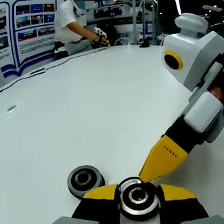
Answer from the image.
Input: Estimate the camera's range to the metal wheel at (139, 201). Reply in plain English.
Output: Roughly 11.6 centimetres from the viewpoint.
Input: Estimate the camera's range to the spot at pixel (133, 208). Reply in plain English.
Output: Roughly 11.2 centimetres from the viewpoint.
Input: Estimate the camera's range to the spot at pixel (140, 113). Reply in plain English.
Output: Roughly 28.4 centimetres from the viewpoint.
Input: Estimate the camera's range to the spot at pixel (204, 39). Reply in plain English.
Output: Roughly 11.3 centimetres from the viewpoint.
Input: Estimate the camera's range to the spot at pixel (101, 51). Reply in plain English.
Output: Roughly 123.9 centimetres from the viewpoint.
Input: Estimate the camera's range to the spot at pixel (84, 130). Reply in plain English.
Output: Roughly 25.8 centimetres from the viewpoint.
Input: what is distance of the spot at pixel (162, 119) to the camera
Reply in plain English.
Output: 25.7 centimetres.
